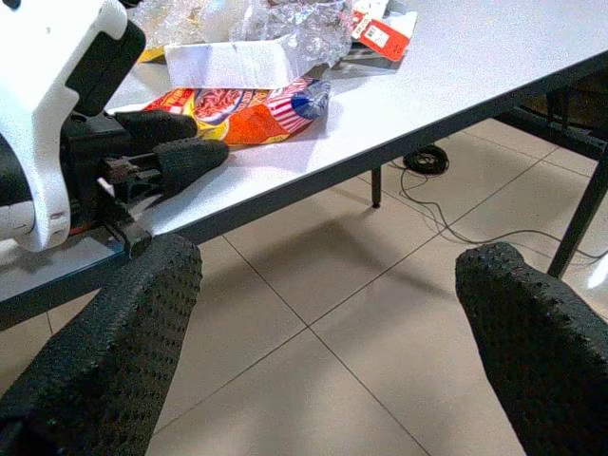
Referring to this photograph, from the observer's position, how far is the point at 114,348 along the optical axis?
0.061 m

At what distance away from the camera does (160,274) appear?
77mm

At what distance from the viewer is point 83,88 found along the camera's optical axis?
0.470ft

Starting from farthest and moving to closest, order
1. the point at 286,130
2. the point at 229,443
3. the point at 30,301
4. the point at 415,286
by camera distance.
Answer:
the point at 415,286 > the point at 229,443 > the point at 286,130 > the point at 30,301

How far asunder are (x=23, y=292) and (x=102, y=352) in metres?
0.152

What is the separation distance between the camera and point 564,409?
63 millimetres

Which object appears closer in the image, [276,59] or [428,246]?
[276,59]

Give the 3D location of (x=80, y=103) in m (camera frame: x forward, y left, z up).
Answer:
(0.148, 0.086, 0.046)

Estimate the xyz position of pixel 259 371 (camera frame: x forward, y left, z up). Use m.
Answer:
(0.878, 0.099, -0.343)

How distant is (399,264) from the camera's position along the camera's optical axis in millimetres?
1057

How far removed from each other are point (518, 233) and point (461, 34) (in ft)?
2.898

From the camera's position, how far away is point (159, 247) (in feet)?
0.291

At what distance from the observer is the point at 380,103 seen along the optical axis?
0.285m

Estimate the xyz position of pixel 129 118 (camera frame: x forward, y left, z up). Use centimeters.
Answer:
(21.0, 9.5, 5.7)

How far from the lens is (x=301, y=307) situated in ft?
3.245

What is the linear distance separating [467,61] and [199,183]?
0.838 ft

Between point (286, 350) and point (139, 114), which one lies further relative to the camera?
point (286, 350)

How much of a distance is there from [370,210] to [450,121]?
0.972 m

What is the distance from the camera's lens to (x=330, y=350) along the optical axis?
0.900m

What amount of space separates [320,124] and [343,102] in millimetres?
39

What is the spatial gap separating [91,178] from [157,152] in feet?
0.117

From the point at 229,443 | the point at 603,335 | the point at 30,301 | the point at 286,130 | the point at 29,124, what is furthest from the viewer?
the point at 229,443
